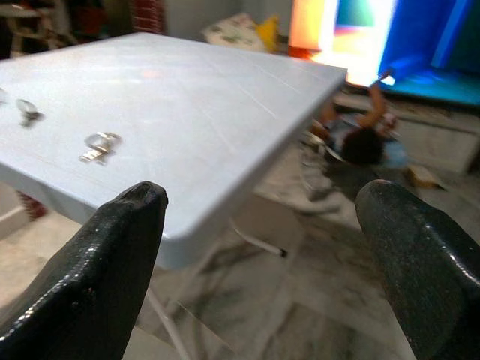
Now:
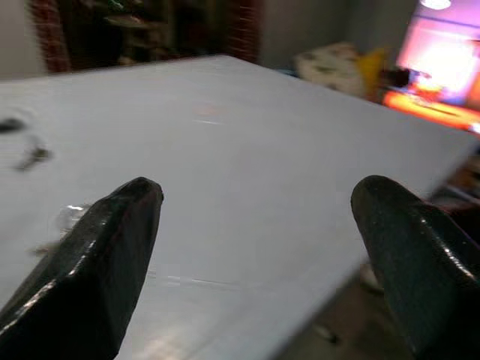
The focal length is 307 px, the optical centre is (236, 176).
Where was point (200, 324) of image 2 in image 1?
[210, 167]
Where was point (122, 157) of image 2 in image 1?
[103, 108]
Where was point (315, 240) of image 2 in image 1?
[261, 127]
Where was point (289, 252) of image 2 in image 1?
[248, 134]
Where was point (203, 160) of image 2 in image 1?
[167, 102]
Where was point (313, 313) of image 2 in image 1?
[270, 153]
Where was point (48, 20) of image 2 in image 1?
out of view
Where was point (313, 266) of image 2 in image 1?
[263, 137]
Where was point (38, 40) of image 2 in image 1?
out of view
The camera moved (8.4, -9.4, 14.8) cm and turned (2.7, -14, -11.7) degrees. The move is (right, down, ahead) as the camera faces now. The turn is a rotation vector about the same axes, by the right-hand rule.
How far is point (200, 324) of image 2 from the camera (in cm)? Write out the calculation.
Same point in image 1: (210, 167)
Lens distortion: small
Corrected for the turn = (210, 167) rotated by (-2.7, 14, 11.7) degrees = (286, 184)
Parallax in y = 184 - 324 = -140 px
Pixels from centre = 184 - 176 = 8 px
Depth = (focal length * move down - pixels from centre * move ahead) / parallax = (307 * (-9.4) - 8 * 14.8) / (-140) = (-2885.8 - 118.4) / (-140) = -3004.2 / (-140) = 21.5 cm
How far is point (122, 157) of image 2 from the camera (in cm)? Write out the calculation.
Same point in image 1: (103, 108)
Lens distortion: small
Corrected for the turn = (103, 108) rotated by (-2.7, 14, 11.7) degrees = (199, 111)
Parallax in x = 199 - 122 = 77 px
Pixels from centre = 199 - 236 = -37 px
Depth = (focal length * move right - pixels from centre * move ahead) / parallax = (307 * 8.4 - (-37) * 14.8) / 77 = (2578.8 - (-547.6)) / 77 = 3126.4 / 77 = 40.6 cm
